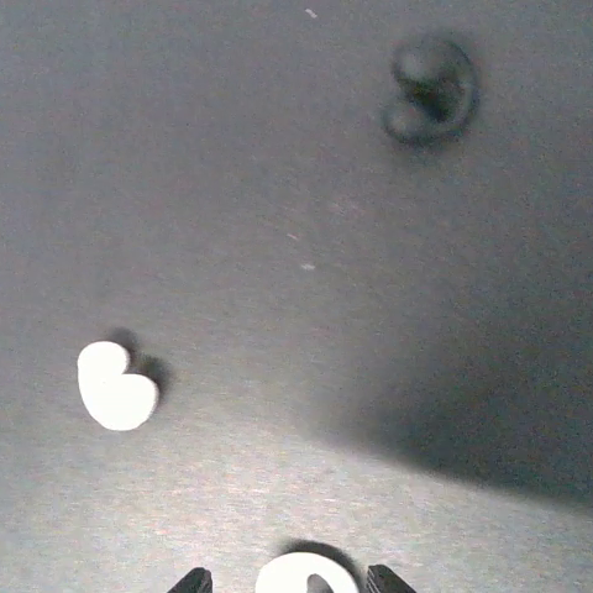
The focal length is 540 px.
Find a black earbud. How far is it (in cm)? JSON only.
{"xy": [428, 116], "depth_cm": 13.3}
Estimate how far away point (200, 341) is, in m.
0.163
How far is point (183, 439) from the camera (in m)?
0.165
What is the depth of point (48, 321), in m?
0.184
